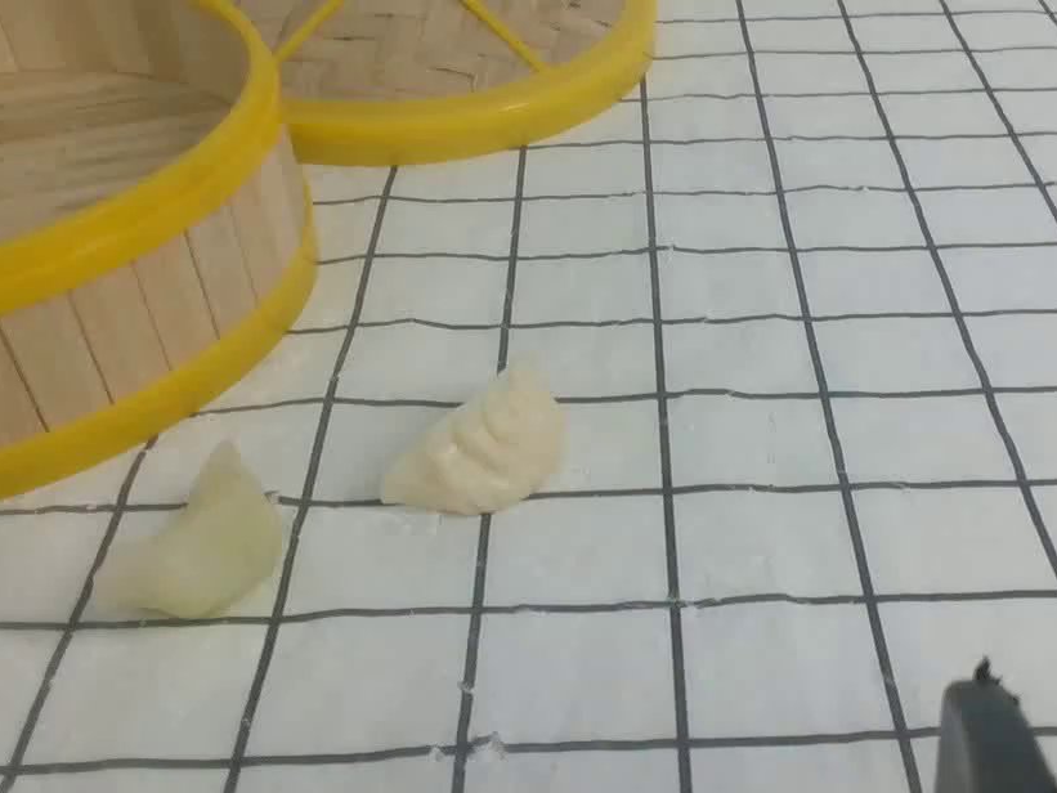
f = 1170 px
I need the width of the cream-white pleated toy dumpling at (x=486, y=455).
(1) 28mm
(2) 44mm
(1) 28mm
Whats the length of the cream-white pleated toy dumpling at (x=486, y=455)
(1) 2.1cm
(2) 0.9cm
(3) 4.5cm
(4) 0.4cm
(3) 4.5cm
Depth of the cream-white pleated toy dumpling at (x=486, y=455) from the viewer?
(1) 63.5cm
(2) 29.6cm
(2) 29.6cm
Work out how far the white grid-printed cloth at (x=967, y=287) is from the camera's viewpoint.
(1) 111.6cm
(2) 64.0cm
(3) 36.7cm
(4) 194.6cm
(3) 36.7cm
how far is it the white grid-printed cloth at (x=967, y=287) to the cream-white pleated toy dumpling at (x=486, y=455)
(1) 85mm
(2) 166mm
(2) 166mm
